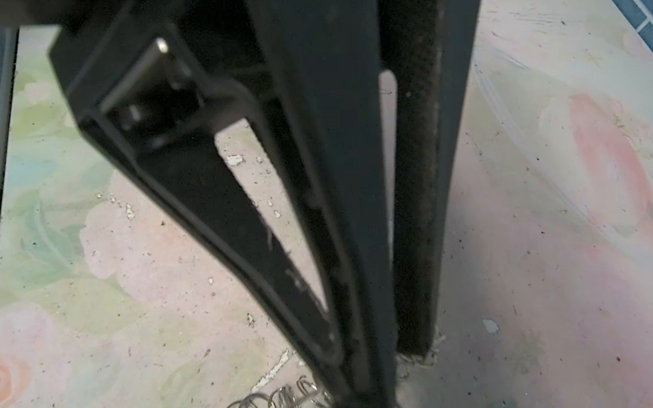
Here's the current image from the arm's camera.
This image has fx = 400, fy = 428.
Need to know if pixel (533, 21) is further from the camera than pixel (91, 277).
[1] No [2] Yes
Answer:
2
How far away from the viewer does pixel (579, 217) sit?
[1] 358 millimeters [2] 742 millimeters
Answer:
1
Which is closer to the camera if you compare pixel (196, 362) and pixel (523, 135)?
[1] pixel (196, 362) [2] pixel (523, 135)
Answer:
1
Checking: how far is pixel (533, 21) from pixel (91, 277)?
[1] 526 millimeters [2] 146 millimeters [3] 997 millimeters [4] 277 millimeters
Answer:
1
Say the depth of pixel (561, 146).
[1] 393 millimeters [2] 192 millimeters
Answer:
1
